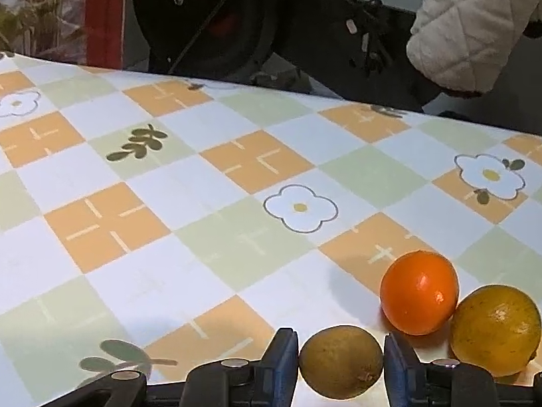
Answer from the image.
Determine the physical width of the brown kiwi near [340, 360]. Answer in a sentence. The true width of the brown kiwi near [340, 360] is 2.4 cm.
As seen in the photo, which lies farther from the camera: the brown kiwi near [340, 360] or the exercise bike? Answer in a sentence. Of the brown kiwi near [340, 360] and the exercise bike, the more remote from the camera is the exercise bike.
